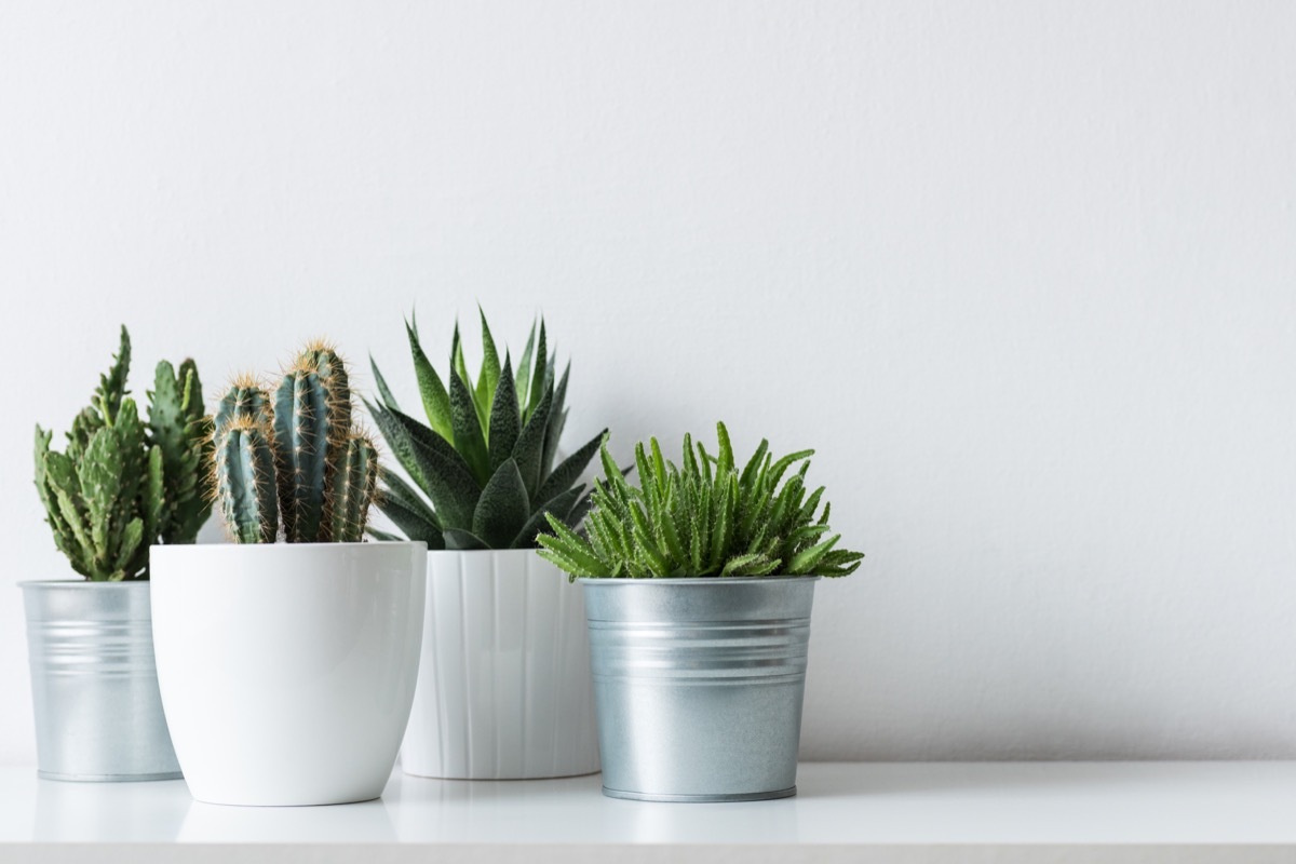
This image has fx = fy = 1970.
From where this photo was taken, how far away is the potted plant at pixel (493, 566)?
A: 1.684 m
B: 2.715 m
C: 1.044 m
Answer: C
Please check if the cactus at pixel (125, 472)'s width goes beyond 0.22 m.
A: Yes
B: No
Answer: B
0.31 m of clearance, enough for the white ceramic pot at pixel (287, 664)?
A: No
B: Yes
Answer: B
